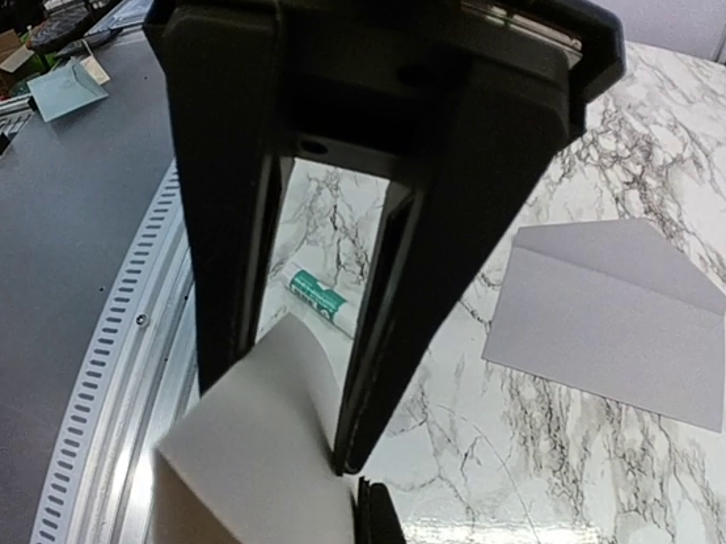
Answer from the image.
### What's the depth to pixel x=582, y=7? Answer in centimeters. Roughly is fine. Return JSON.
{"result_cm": 7}

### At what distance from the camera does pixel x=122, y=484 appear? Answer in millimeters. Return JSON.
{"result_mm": 283}

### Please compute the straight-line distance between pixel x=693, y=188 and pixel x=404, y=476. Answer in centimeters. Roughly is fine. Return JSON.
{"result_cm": 44}

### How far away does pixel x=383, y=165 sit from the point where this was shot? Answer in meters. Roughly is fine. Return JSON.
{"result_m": 0.12}

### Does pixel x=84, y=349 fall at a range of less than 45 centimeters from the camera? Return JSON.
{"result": true}

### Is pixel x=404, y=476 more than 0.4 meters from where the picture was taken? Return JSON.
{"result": false}

